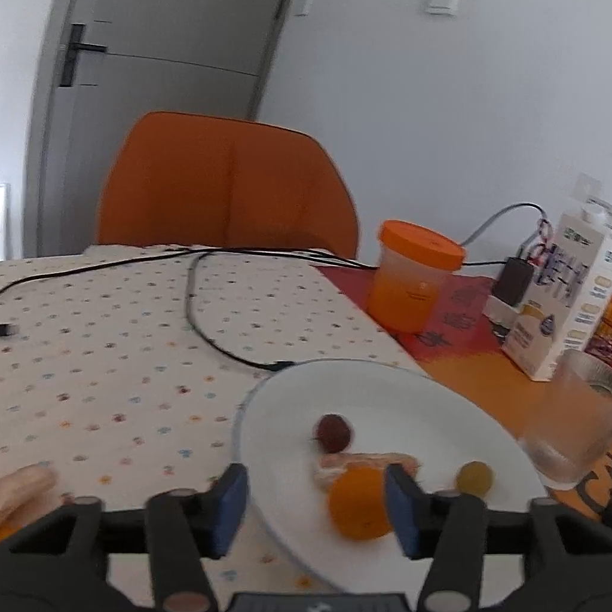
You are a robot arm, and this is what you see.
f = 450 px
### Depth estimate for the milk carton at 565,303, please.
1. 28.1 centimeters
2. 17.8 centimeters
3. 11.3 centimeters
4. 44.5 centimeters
4. 44.5 centimeters

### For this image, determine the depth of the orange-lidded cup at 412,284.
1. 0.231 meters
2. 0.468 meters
2. 0.468 meters

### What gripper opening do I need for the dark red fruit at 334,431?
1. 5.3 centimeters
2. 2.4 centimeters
2. 2.4 centimeters

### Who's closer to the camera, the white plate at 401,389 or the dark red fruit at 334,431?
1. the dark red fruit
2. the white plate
1. the dark red fruit

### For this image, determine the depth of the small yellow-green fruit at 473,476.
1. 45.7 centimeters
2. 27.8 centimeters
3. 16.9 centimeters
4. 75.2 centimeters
2. 27.8 centimeters

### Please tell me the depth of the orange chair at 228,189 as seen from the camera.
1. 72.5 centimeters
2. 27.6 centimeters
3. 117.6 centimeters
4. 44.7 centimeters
1. 72.5 centimeters

